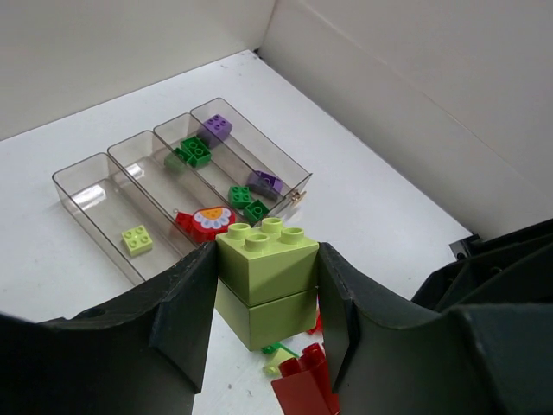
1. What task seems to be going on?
The gripper seems to be sorting toy bricks into the bins by colour.
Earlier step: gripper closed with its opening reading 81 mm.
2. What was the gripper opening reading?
81 mm
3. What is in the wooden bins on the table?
The bins are clear plastic, not wooden, and they hold toy bricks.
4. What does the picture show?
A black gripper holds toy building bricks above a white table, with more colourful bricks lying loose and in clear compartments.
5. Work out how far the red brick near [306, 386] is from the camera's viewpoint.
149 mm
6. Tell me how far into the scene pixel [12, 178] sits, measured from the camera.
476 mm
